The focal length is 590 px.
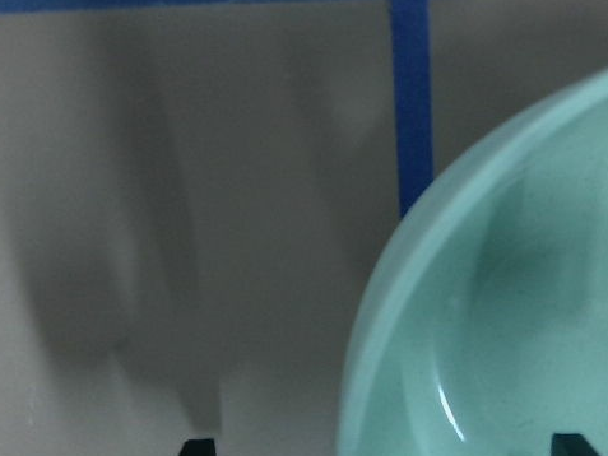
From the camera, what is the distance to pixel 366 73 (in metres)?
0.152

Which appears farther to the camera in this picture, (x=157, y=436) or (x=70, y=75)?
(x=157, y=436)

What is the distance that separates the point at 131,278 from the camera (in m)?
0.157

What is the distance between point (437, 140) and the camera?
15.8 centimetres

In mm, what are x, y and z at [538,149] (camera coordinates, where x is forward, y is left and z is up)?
(153, -62, 21)

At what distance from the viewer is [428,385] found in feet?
0.521

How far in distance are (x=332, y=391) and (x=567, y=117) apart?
99 millimetres

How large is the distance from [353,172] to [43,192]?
0.078 metres

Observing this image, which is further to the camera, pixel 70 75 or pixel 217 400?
pixel 217 400

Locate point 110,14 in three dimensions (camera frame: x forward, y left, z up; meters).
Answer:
(0.144, 0.046, 0.051)

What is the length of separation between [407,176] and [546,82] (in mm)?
45

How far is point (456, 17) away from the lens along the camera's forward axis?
5.98 inches

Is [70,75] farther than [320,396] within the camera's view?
No

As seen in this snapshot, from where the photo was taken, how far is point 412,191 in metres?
0.160

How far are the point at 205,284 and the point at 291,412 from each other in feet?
0.147

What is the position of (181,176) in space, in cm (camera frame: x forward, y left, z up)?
(15.3, 3.1, 1.3)

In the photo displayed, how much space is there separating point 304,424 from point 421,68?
105mm

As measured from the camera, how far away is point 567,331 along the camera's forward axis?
165 mm

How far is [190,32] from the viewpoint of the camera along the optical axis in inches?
5.77

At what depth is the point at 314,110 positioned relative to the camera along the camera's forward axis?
15.3 centimetres

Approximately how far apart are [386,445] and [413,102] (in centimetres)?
8.8
